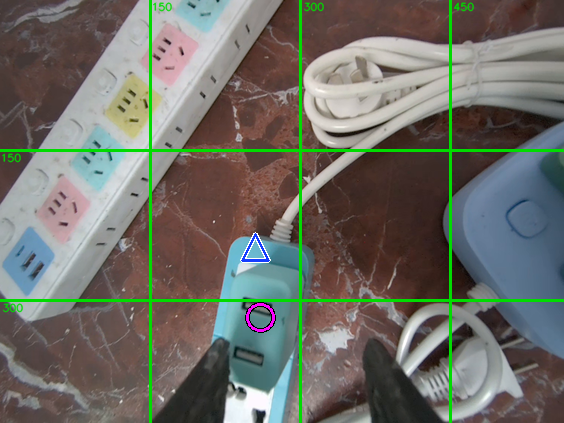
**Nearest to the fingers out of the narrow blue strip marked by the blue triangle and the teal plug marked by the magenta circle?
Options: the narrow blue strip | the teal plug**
the teal plug

